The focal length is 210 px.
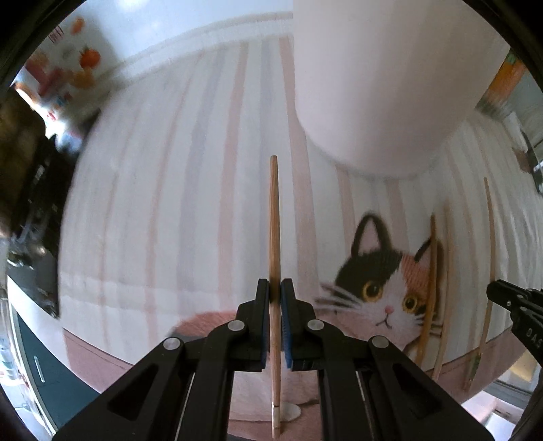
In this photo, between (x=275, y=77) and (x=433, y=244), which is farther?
(x=275, y=77)

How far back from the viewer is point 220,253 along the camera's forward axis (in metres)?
0.16

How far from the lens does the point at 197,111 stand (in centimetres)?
20.2

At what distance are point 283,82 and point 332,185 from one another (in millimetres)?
145

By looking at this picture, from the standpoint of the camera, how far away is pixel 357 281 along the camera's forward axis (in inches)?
5.77

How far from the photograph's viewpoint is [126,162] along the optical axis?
0.20 m

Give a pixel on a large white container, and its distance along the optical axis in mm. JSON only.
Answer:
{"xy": [380, 85], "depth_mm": 77}

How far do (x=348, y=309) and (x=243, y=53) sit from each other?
0.35 metres

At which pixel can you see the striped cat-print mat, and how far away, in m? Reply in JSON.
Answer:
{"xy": [169, 204], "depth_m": 0.178}

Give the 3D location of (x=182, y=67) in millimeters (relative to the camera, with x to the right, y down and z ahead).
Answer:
(-148, -266, 237)

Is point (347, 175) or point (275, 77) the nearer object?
point (347, 175)

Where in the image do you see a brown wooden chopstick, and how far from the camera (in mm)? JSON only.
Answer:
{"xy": [273, 224], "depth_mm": 128}

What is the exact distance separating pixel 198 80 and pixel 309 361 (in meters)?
0.32

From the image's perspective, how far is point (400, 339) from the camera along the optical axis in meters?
0.13

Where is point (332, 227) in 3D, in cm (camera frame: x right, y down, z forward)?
(4.7, -0.2, 15.8)

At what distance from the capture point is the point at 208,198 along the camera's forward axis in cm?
17.4

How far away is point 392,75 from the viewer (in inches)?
2.64

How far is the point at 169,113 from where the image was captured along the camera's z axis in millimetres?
209

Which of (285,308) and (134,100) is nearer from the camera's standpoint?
(285,308)

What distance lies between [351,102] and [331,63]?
2.7 centimetres
